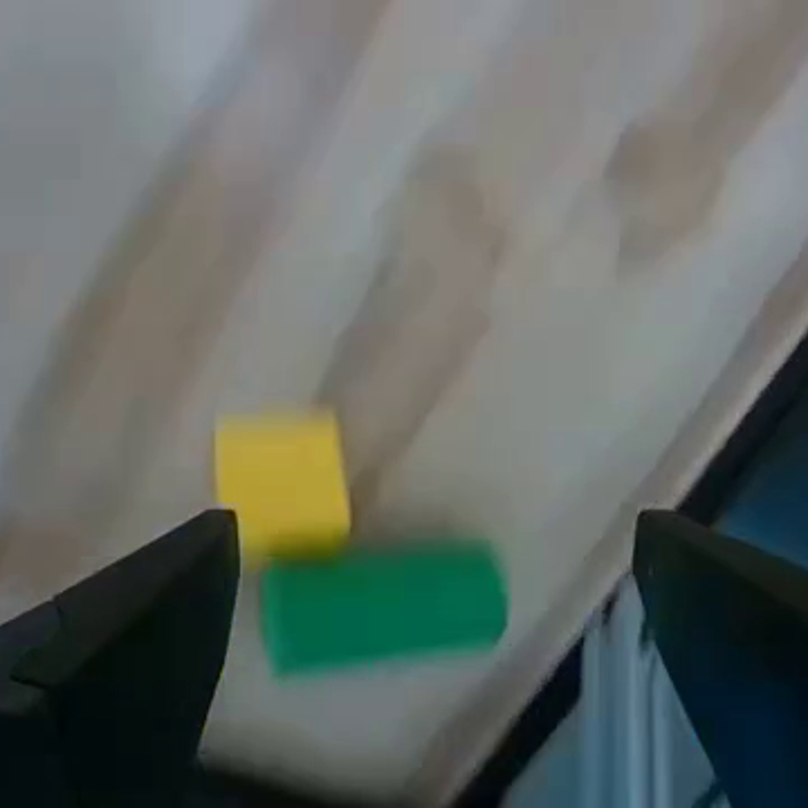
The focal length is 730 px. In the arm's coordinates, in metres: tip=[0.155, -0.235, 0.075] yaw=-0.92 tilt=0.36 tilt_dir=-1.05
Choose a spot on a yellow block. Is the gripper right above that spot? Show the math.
Yellow block: pixel (283, 481)
Spot straight below the gripper: (300, 369)
Offset right in the image ~ -0.009 m
Offset up in the image ~ -0.023 m
Image right, in the arm's axes = (cos(yaw), sin(yaw)) = (cos(-0.92), sin(-0.92)) = (0.606, -0.796)
Image up, in the arm's axes = (-sin(yaw), cos(yaw)) = (0.796, 0.606)
Move = offset right * image right + offset up * image up = -0.009 * (0.606, -0.796) + (-0.023) * (0.796, 0.606) = (-0.024, -0.007) m
Goal = tip + move = (0.155, -0.235) + (-0.024, -0.007) = (0.131, -0.242) m
Distance to move = sqrt((-0.024)**2 + (-0.007)**2) = 0.025 m
Lined up (within 0.02 m)? 0.025 >= 0.02, so no
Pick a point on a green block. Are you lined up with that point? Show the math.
Green block: pixel (382, 600)
Spot straight below the gripper: (300, 369)
Offset right in the image ~ 0.011 m
Offset up in the image ~ -0.052 m
Image right, in the arm's axes = (cos(yaw), sin(yaw)) = (cos(-0.92), sin(-0.92)) = (0.606, -0.796)
Image up, in the arm's axes = (-sin(yaw), cos(yaw)) = (0.796, 0.606)
Move = offset right * image right + offset up * image up = 0.011 * (0.606, -0.796) + (-0.052) * (0.796, 0.606) = (-0.035, -0.040) m
Goal = tip + move = (0.155, -0.235) + (-0.035, -0.040) = (0.120, -0.275) m
Distance to move = sqrt((-0.035)**2 + (-0.040)**2) = 0.053 m
Lined up (within 0.02 m)? 0.053 >= 0.02, so no
